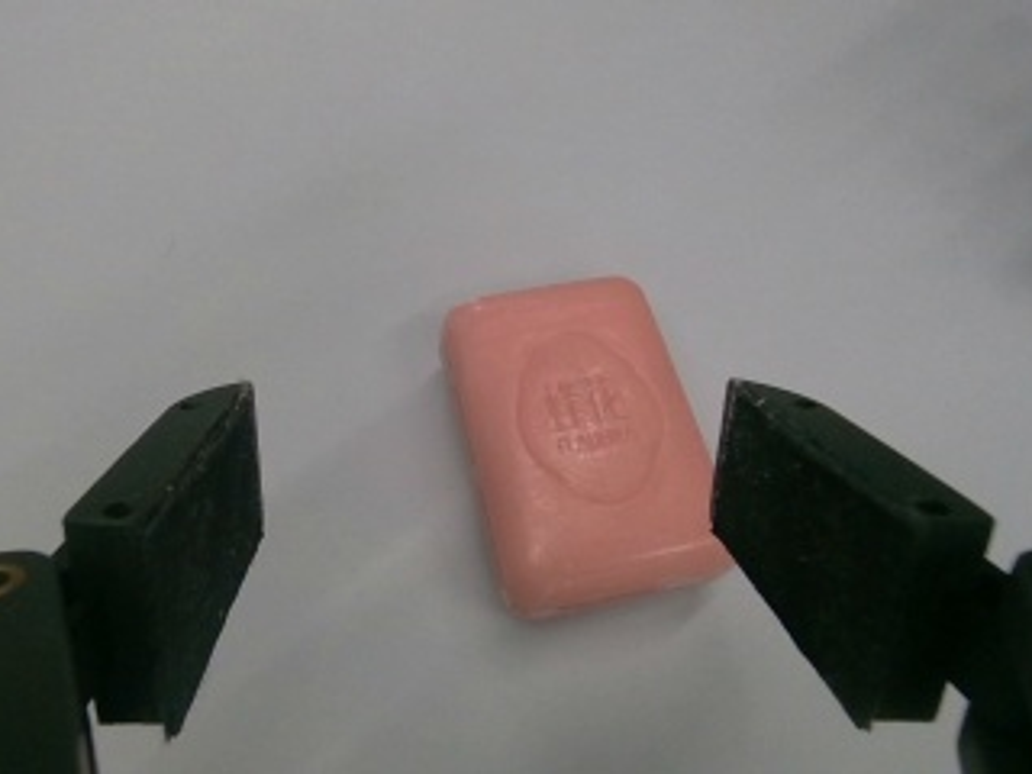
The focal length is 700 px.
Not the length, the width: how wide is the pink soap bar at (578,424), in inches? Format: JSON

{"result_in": 2.0}

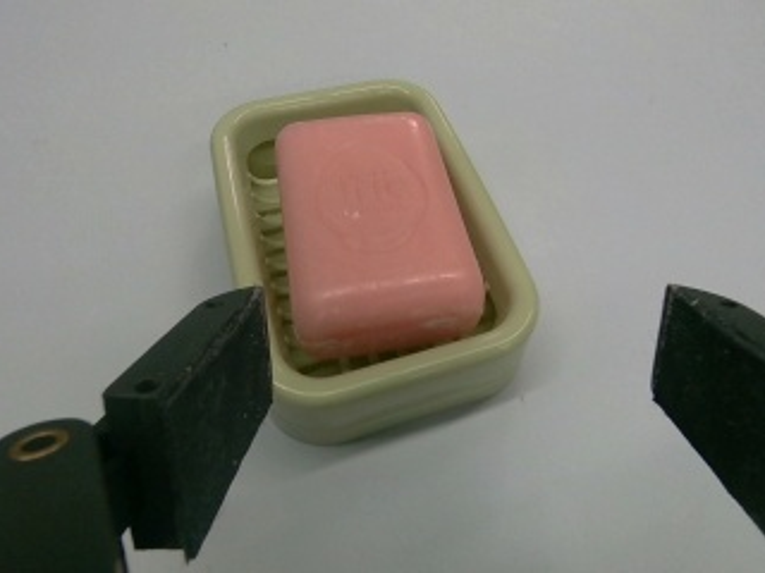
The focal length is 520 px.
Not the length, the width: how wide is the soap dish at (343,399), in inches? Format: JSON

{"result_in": 3.2}

